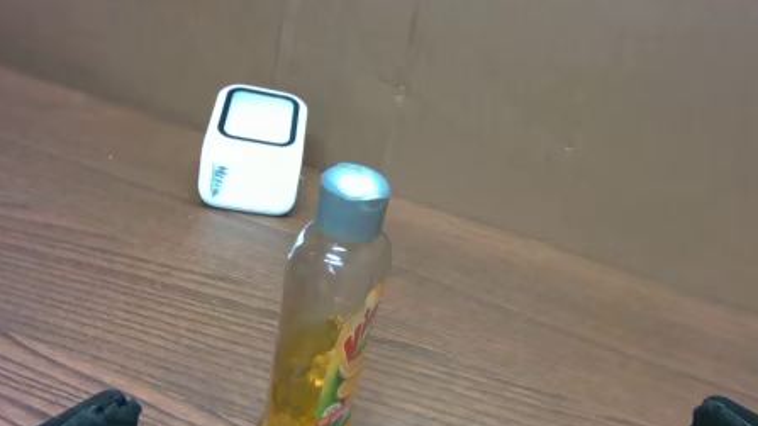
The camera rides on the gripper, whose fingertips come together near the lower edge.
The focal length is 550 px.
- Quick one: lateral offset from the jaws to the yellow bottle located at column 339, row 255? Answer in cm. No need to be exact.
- left 4 centimetres
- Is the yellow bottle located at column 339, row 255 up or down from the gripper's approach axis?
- down
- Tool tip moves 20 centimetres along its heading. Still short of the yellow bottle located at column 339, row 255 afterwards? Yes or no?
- no
